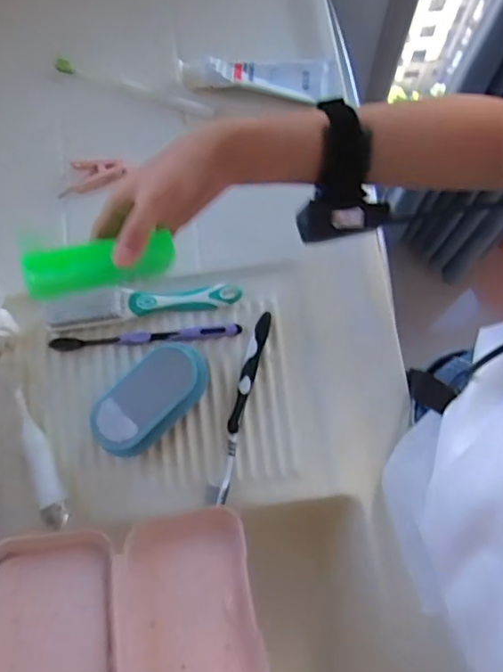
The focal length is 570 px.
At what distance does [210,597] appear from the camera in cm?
40.5

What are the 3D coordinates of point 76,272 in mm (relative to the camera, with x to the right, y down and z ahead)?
(-122, -45, 399)

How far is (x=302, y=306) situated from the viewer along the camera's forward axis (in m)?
0.551

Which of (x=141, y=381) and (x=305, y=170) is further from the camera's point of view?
(x=141, y=381)

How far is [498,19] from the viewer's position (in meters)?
0.774

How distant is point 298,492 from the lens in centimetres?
51.3

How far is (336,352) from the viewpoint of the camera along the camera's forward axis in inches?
21.32

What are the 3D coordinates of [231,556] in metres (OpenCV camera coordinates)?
(-0.014, 0.157, 0.418)

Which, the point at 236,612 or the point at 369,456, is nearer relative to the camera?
the point at 236,612

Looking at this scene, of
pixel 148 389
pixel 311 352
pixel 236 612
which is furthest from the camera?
pixel 311 352

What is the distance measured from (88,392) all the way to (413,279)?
1.038 m

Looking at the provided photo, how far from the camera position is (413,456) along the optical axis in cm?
44.6

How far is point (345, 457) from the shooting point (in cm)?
52.2

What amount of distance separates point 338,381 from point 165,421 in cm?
16.5

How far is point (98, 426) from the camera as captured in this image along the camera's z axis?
19.12 inches

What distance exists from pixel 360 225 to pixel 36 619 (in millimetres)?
355

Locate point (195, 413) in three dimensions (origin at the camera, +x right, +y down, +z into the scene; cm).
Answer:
(-5.1, 7.1, 53.7)

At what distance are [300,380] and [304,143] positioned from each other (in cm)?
22.5

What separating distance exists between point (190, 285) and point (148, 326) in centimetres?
5.7

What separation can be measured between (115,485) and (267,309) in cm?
21.1

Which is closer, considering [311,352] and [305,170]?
[305,170]

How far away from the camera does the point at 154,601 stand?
0.403m

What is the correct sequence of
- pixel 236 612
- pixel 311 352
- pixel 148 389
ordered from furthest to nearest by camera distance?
pixel 311 352 → pixel 148 389 → pixel 236 612
